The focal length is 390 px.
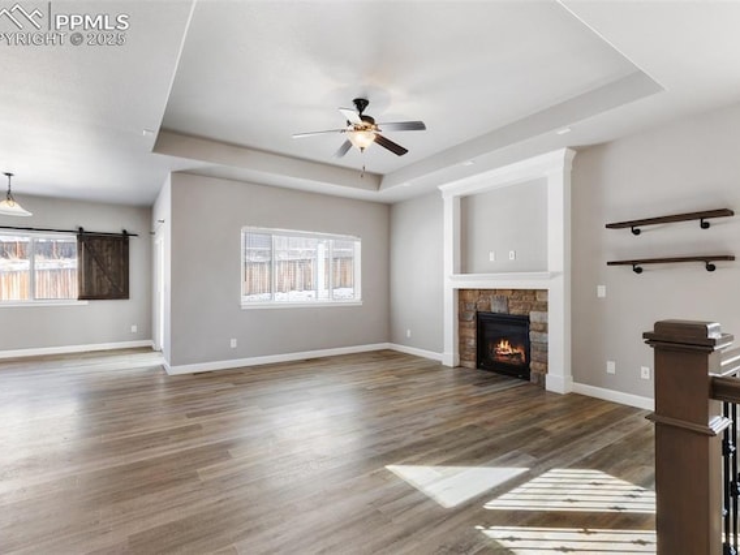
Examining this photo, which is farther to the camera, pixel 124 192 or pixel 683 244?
pixel 124 192

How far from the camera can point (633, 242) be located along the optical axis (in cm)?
383

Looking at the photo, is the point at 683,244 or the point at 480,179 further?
the point at 480,179

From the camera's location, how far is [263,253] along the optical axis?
622cm

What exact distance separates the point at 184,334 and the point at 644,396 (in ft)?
18.0

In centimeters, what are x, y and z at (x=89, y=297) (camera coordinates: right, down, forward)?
(-504, 36, 720)

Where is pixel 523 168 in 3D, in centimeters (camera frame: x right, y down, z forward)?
(188, -133, 471)

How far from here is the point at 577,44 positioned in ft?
9.30

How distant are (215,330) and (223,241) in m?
1.28

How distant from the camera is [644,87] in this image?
3092 mm

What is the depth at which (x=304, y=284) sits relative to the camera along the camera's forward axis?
6632 mm

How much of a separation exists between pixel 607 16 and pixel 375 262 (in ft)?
17.3

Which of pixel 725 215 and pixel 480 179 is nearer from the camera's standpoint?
pixel 725 215

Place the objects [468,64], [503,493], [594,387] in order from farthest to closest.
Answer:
[594,387] > [468,64] > [503,493]

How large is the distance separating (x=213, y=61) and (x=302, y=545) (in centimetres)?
332

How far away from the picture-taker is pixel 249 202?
5922mm

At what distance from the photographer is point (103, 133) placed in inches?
156

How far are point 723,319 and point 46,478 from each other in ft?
17.1

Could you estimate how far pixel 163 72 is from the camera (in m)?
2.82

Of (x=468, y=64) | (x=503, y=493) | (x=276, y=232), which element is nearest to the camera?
(x=503, y=493)

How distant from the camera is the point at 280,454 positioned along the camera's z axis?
2.86 meters

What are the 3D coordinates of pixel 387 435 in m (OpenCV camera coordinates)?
(0.15, 1.28, 3.15)

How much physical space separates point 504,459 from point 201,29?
3.63 metres
